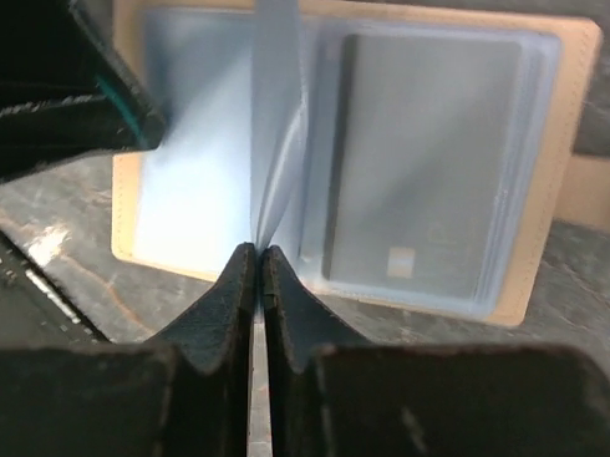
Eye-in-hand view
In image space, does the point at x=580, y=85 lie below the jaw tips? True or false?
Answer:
False.
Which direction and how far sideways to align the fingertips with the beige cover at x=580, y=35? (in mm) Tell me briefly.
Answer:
101 millimeters to the right or so.
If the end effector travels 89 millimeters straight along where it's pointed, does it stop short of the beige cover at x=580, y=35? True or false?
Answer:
false
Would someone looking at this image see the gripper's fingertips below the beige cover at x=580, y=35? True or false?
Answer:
True.
